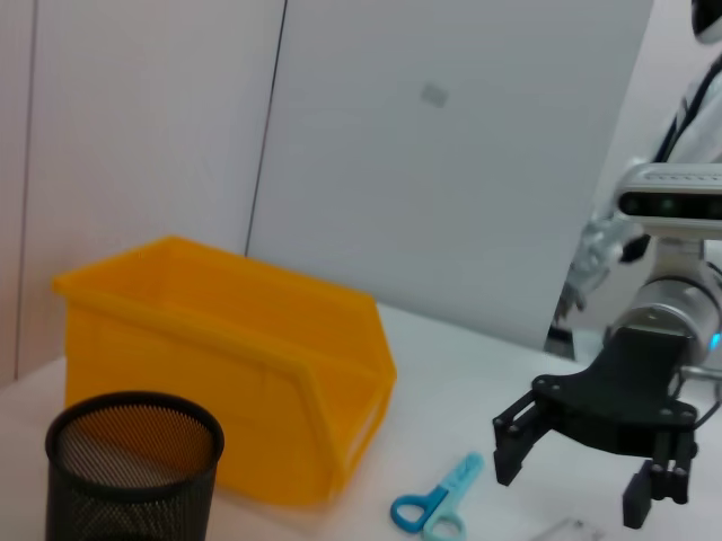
the spot at pixel (x=705, y=49) vs the spot at pixel (x=142, y=301) nearer - The spot at pixel (x=142, y=301).
the spot at pixel (x=650, y=63) vs the spot at pixel (x=683, y=429) nearer - The spot at pixel (x=683, y=429).
the spot at pixel (x=693, y=73) vs the spot at pixel (x=513, y=451) nearer - The spot at pixel (x=513, y=451).
